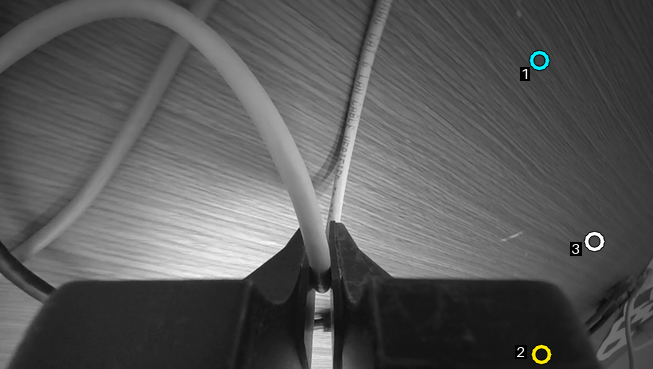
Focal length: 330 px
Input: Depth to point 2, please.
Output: 3.0 centimetres
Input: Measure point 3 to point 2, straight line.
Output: 40.4 centimetres
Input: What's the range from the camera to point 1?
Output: 18.6 centimetres
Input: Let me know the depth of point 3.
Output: 33.9 centimetres
